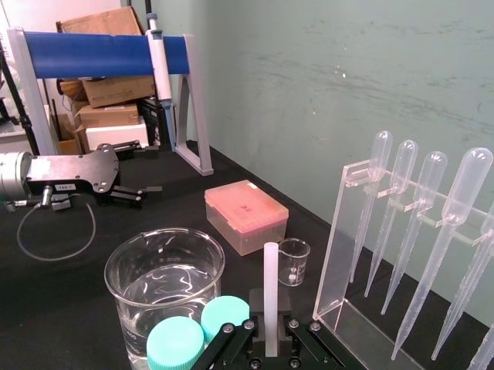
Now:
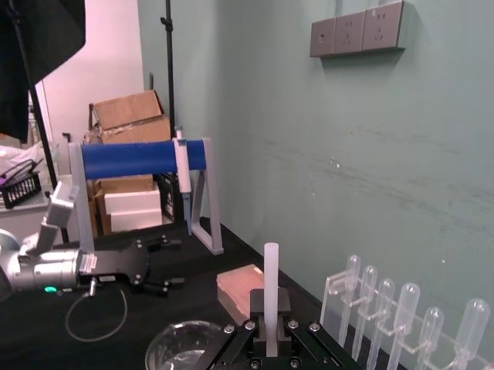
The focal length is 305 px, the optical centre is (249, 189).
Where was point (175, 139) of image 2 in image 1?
[149, 32]
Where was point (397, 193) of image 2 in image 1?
[414, 101]
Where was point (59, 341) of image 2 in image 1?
[20, 264]
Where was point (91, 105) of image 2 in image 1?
[58, 23]
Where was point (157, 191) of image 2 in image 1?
[143, 125]
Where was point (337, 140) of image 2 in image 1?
[344, 43]
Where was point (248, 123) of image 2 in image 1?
[239, 36]
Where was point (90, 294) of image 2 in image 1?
[43, 203]
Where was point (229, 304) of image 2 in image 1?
[219, 221]
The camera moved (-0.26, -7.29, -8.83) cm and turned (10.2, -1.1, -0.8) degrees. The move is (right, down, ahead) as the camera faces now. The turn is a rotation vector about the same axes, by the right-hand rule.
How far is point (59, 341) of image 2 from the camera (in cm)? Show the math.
Match in image 1: (20, 264)
Lens distortion: small
Corrected for the turn = (20, 264) rotated by (-10.2, 1.1, 0.8) degrees = (14, 320)
Disparity in x = 14 - 59 = -45 px
Pixels from centre = 14 - 249 = -235 px
Depth = (focal length * move right - pixels from centre * move ahead) / disparity = (305 * (-0.26) - (-235) * (-8.83)) / (-45) = (-79.3 - 2075.05) / (-45) = -2154.35 / (-45) = 47.9 cm
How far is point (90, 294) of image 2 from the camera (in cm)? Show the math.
Match in image 1: (43, 203)
Lens distortion: small
Corrected for the turn = (43, 203) rotated by (-10.2, 1.1, 0.8) degrees = (46, 255)
Disparity in x = 46 - 90 = -44 px
Pixels from centre = 46 - 249 = -203 px
Depth = (focal length * move right - pixels from centre * move ahead) / disparity = (305 * (-0.26) - (-203) * (-8.83)) / (-44) = (-79.3 - 1792.49) / (-44) = -1871.79 / (-44) = 42.5 cm
